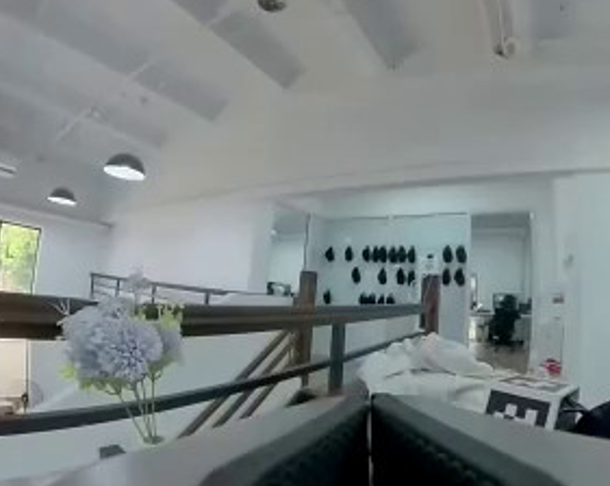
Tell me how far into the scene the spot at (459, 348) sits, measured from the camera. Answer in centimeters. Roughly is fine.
Around 97 centimeters.
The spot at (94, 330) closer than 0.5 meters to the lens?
Yep.
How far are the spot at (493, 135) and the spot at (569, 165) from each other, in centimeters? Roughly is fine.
Around 74 centimeters.
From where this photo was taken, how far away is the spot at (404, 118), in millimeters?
Around 3158 millimeters.
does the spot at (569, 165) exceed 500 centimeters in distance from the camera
Nope.
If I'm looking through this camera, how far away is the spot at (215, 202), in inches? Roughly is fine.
Around 188 inches.
